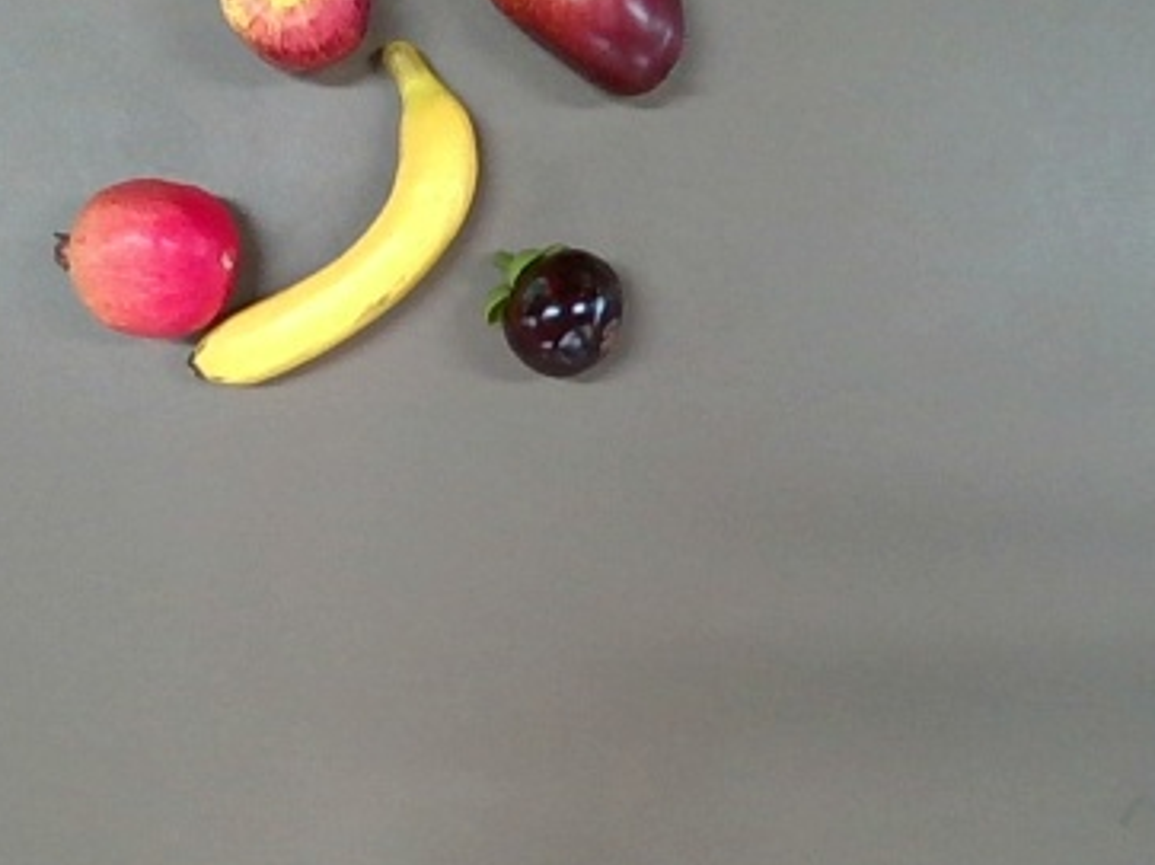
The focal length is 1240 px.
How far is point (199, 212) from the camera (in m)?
0.58
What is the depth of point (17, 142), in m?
0.63
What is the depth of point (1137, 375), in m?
0.62
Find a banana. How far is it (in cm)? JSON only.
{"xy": [368, 253], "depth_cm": 59.1}
